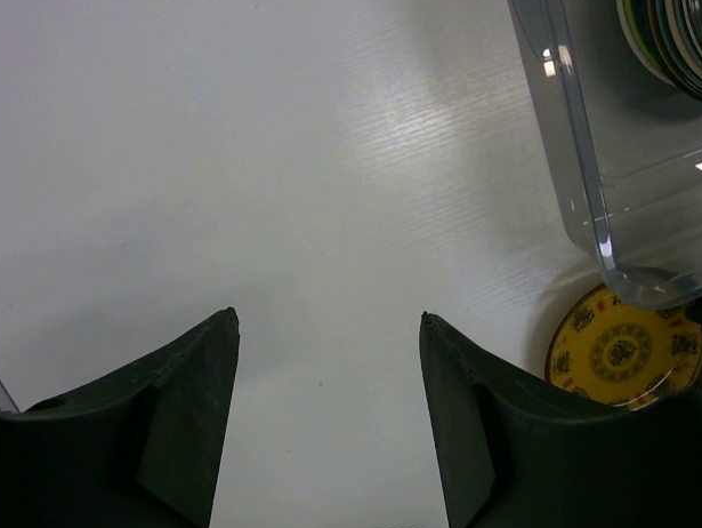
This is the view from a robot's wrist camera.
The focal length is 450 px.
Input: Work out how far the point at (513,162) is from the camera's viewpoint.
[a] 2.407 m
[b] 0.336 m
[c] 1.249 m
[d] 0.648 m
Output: [b] 0.336 m
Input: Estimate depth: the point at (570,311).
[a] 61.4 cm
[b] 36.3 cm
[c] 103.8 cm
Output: [b] 36.3 cm
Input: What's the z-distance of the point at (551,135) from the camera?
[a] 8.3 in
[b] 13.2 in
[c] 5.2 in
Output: [b] 13.2 in
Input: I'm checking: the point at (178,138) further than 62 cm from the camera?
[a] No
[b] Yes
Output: [a] No
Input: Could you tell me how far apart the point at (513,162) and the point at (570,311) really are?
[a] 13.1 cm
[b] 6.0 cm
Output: [a] 13.1 cm
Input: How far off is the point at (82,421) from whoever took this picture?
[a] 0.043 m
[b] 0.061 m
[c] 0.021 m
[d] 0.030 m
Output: [b] 0.061 m
